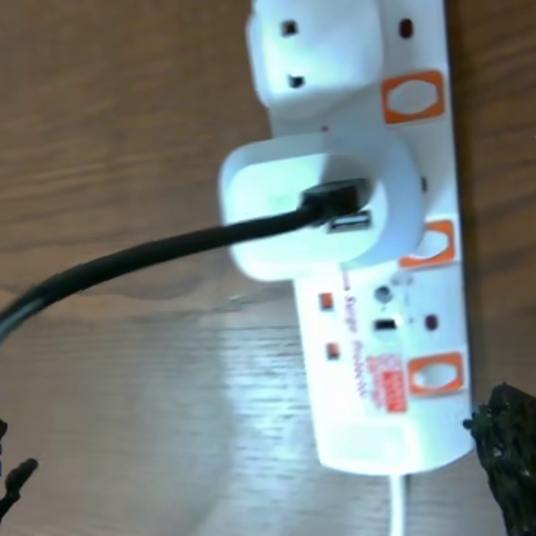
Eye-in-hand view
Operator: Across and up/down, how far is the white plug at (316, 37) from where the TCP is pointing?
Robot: Right by 3.4 centimeters; up by 7.4 centimeters
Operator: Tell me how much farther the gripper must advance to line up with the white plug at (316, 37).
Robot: 11.9 centimeters
